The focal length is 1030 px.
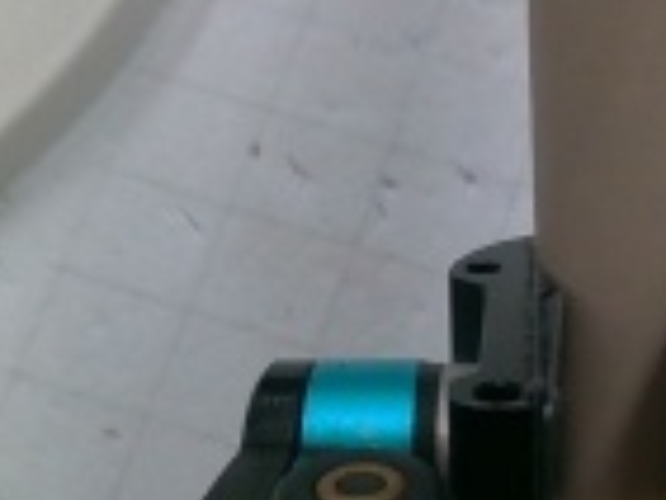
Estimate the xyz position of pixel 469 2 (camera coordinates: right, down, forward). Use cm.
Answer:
(2.7, -4.7, 19.6)

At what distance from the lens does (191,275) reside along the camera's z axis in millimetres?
187

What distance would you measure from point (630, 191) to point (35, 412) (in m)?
0.13

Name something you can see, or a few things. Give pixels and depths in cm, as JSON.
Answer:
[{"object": "pale handle", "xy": [630, 68], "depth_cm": 7.7}]

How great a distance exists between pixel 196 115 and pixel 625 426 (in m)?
0.13

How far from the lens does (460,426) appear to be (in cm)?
7.4

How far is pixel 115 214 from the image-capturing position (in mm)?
192

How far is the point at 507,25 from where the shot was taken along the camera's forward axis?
0.19 meters

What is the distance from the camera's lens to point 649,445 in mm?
86

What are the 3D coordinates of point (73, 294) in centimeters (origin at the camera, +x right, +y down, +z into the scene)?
(-4.4, 0.8, 18.9)

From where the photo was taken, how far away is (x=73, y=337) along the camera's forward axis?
186 mm

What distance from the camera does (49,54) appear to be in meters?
0.19

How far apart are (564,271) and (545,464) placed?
0.059ft

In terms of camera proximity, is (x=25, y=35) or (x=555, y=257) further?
(x=25, y=35)

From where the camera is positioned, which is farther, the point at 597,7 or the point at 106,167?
the point at 106,167

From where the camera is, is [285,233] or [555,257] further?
[285,233]

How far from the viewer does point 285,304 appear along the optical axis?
0.601 ft

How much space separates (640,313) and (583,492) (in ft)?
0.06
